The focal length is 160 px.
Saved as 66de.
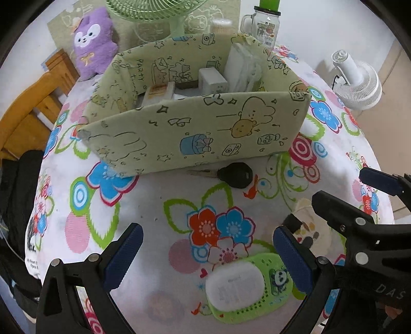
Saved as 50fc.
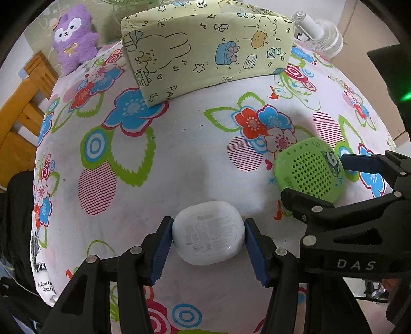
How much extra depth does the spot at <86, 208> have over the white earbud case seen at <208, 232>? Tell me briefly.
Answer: Around 2.7 cm deeper.
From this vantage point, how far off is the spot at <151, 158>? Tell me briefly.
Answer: The spot at <151, 158> sits about 14.3 cm away.
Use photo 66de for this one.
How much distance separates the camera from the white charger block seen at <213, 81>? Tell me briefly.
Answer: Close to 17.2 cm.
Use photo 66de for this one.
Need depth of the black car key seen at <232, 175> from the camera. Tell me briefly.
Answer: It's about 17.5 cm away.
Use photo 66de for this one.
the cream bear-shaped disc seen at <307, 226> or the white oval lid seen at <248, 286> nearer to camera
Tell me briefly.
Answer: The white oval lid sits closer.
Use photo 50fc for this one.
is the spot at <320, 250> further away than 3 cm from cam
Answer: Yes
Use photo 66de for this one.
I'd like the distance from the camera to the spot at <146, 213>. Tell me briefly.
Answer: Estimated at 16.2 cm.
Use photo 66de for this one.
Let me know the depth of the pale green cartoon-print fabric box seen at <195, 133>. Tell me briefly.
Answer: Estimated at 12.0 cm.
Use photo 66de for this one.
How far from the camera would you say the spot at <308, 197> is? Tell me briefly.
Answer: Approximately 16.6 cm.
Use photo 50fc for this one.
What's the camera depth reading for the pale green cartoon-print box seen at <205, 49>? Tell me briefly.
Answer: It's about 11.4 cm away.
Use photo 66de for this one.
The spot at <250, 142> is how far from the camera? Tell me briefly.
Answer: It's roughly 14.5 cm from the lens.
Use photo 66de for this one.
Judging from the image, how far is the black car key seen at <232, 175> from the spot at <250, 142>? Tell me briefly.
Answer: Somewhere around 4.5 cm.
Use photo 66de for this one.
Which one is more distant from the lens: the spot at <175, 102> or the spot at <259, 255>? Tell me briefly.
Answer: The spot at <259, 255> sits farther back.
